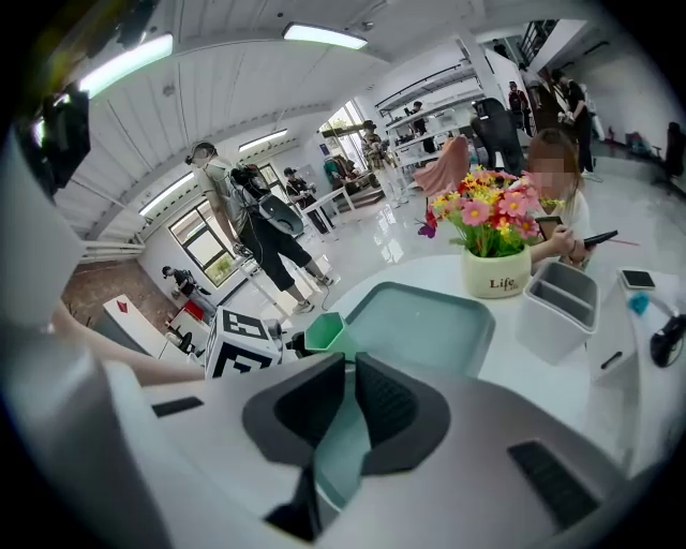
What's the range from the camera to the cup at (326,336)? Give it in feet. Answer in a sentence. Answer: In camera coordinates, the cup at (326,336) has a depth of 0.8 feet.
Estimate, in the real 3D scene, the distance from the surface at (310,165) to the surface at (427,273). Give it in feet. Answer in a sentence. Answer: The actual distance between the surface at (310,165) and the surface at (427,273) is close to 16.9 feet.
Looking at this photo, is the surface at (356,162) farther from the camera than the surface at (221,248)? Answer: yes
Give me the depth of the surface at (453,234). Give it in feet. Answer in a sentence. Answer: The surface at (453,234) has a depth from the camera of 4.8 feet.
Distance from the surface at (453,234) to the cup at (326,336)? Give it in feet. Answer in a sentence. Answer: A string stretched from the cup at (326,336) to the surface at (453,234) would measure 5.6 feet.
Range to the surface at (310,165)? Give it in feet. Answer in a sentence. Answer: The photo places the surface at (310,165) at a depth of 13.8 feet.
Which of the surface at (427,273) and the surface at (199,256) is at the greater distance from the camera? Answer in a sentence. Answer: Of the surface at (427,273) and the surface at (199,256), the one with the larger depth is the surface at (199,256).
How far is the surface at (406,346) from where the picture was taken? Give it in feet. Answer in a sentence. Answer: The range from the camera to the surface at (406,346) is 0.8 feet.
